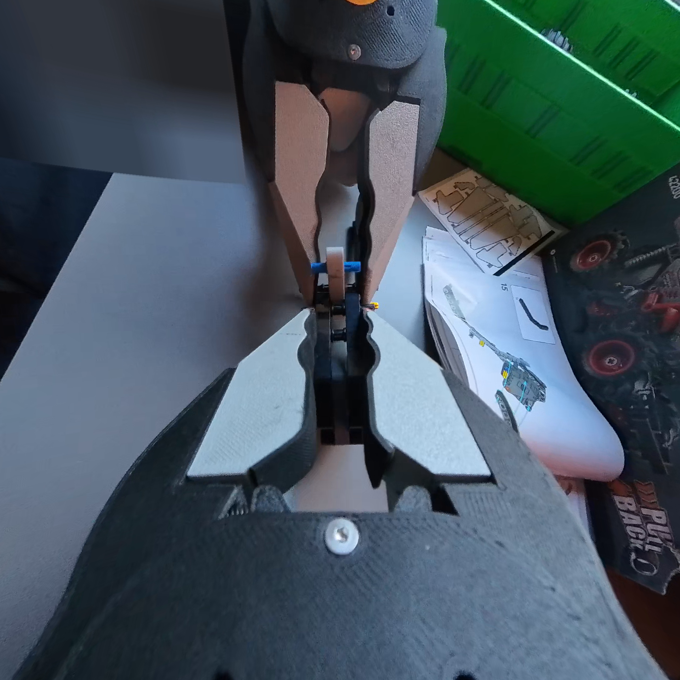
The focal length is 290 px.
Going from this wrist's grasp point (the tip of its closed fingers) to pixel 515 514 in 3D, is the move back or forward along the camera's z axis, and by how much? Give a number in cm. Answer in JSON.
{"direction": "back", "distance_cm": 9.6}

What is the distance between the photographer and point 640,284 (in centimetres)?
19.8

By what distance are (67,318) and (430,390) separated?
206 millimetres

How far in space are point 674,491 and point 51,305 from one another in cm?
38.3

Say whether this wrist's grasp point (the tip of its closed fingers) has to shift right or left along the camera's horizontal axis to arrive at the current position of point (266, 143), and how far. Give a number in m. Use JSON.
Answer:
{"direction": "left", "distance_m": 0.033}

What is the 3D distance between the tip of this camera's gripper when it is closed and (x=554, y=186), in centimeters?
27.1

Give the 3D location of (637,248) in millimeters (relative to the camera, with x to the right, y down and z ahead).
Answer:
(211, -65, 202)

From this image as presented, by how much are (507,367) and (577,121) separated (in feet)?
0.670

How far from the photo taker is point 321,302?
15.6 centimetres

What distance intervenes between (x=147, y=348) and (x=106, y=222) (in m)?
0.093

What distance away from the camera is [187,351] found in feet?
0.584

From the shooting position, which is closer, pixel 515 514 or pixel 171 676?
pixel 171 676

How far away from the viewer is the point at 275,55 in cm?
12.4

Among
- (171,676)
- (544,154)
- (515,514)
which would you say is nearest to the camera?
(171,676)

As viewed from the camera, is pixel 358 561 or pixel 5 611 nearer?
pixel 358 561

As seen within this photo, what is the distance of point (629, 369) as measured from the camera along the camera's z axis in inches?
7.79

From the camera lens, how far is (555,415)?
18.4 centimetres

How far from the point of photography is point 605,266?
0.222m

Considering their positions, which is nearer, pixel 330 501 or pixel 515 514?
pixel 515 514

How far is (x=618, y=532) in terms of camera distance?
0.632 feet

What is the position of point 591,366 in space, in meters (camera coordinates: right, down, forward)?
(0.196, 0.020, 0.222)

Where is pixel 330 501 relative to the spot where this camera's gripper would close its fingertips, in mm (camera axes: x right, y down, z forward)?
(-5, 112, 20)

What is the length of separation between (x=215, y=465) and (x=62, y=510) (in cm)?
14.6

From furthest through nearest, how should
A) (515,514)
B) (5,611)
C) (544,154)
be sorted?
1. (544,154)
2. (5,611)
3. (515,514)

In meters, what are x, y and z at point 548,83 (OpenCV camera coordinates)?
(0.153, -0.189, 0.210)

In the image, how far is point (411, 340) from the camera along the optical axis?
0.219 metres

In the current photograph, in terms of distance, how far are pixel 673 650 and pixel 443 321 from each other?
10.09 inches
